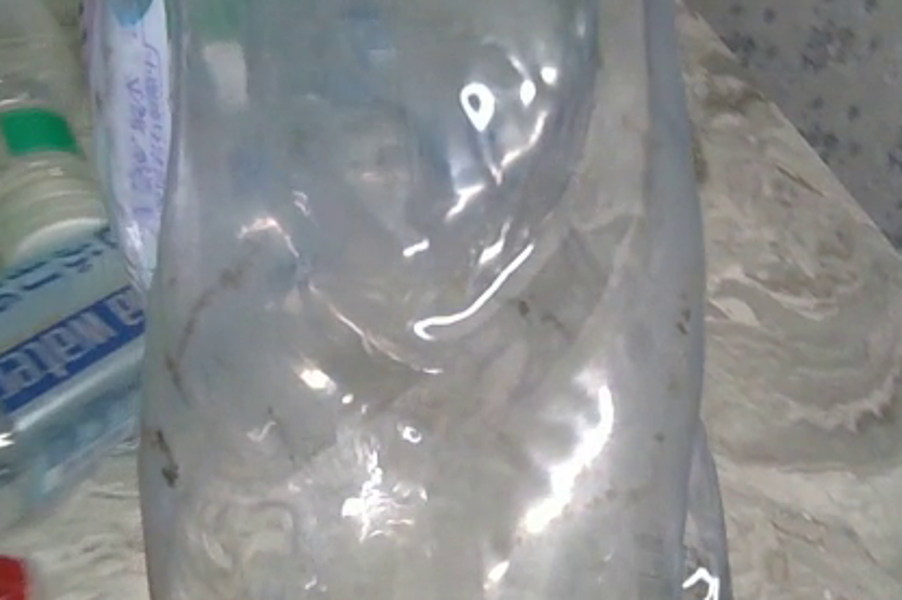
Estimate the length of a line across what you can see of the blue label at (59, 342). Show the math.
True size ~ 1.6 cm
Endpoints: (51, 325), (76, 373)
Apparent size = sqrt((76 - 51)**2 + (373 - 325)**2) = 54 px
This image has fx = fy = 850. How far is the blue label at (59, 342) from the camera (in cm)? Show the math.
Distance from the camera = focal length * true size / apparent size = 850 * 1.6 / 54 = 25.2 cm
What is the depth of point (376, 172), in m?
0.071
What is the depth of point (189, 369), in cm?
7.1
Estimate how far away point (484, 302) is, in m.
0.071
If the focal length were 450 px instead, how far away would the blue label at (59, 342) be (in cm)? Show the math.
Distance from the camera = focal length * true size / apparent size = 450 * 1.6 / 54 = 13.3 cm
